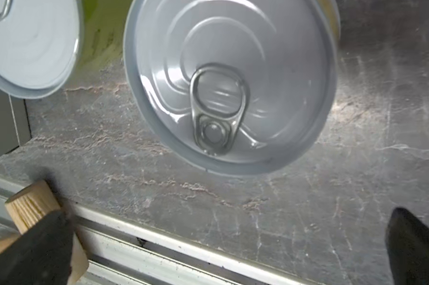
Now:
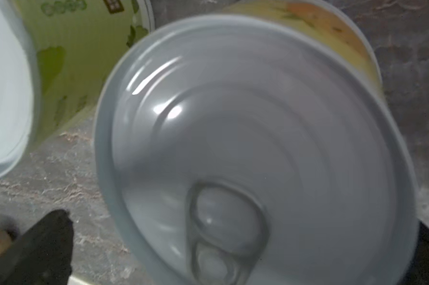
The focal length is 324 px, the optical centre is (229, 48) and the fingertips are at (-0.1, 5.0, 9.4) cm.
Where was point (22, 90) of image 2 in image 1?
[70, 22]
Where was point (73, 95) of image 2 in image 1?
[104, 29]
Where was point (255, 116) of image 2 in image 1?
[234, 16]
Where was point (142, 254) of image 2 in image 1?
[164, 138]
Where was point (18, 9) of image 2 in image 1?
out of view
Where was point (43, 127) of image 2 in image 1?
[84, 52]
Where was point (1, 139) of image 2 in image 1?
[53, 65]
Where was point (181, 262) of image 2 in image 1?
[190, 138]
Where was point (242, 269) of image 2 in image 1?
[232, 129]
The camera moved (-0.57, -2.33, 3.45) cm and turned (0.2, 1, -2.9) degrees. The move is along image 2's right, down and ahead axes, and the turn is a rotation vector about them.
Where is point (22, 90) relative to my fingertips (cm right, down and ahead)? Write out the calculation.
Match in image 1: (70, 22)
Lens distortion: small
Without the rotation = (70, 22) rotated by (-0.2, -1, 2.9) degrees = (64, 15)
Disparity in y = 15 - 90 = -75 px
Pixels from centre = 15 - 48 = -33 px
Depth = (focal length * move down - pixels from centre * move ahead) / disparity = (324 * (-2.33) - (-33) * 3.45) / (-75) = (-754.92 - (-113.85)) / (-75) = -641.07 / (-75) = 8.5 cm
Right of the camera = (x - centre x) * depth / focal length = (22 - 229) * 8.5 / 324 = -5.4 cm
Down from the camera = (y - centre y) * depth / focal length = (90 - 48) * 8.5 / 324 = 1.1 cm
Offset = (right, down, depth) - fingertips = (-5.4, 1.1, 8.5) - (-0.1, 5.0, 9.4) = (-5.3, -3.9, -0.9) cm
Would the fingertips close on that exact spot? no
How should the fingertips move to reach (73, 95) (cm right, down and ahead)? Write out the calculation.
Match in image 1: (104, 29)
Lens distortion: small
Without the rotation = (104, 29) rotated by (-0.2, -1, 2.9) degrees = (99, 24)
Disparity in y = 24 - 95 = -71 px
Pixels from centre = 24 - 48 = -24 px
Depth = (focal length * move down - pixels from centre * move ahead) / disparity = (324 * (-2.33) - (-24) * 3.45) / (-71) = (-754.92 - (-82.8)) / (-71) = -672.12 / (-71) = 9.5 cm
Right of the camera = (x - centre x) * depth / focal length = (73 - 229) * 9.5 / 324 = -4.6 cm
Down from the camera = (y - centre y) * depth / focal length = (95 - 48) * 9.5 / 324 = 1.4 cm
Offset = (right, down, depth) - fingertips = (-4.6, 1.4, 9.5) - (-0.1, 5.0, 9.4) = (-4.5, -3.6, 0.1) cm
Would the fingertips close on that exact spot? no
